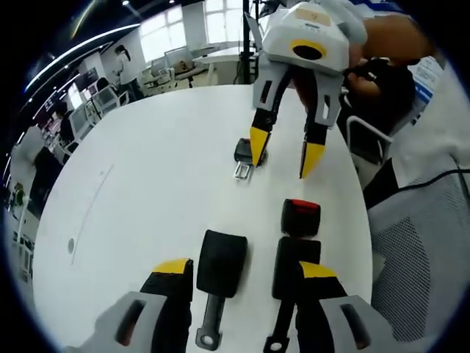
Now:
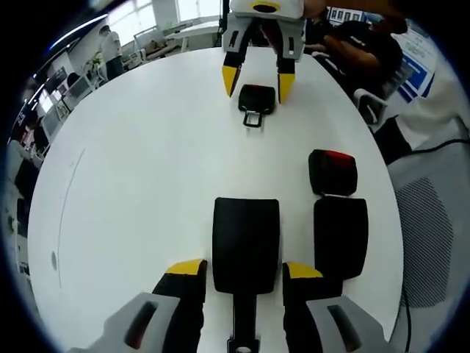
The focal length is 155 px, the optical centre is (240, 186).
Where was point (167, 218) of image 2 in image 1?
[172, 236]
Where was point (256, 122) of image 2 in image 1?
[245, 174]
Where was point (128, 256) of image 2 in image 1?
[140, 257]
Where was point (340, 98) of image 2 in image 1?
[332, 145]
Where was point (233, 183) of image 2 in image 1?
[221, 219]
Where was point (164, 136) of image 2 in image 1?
[177, 175]
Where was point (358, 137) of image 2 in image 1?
[340, 184]
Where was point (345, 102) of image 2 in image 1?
[337, 148]
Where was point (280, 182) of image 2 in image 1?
[255, 222]
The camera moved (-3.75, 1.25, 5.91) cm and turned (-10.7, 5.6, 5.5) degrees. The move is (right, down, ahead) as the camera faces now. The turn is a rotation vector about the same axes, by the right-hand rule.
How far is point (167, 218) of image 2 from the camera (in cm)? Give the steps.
Match in image 1: (172, 236)
Lens distortion: too large to triangulate
Estimated depth: about 13.8 cm
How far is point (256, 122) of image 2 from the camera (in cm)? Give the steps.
Match in image 1: (245, 174)
Lens distortion: too large to triangulate
Estimated depth: about 18.6 cm
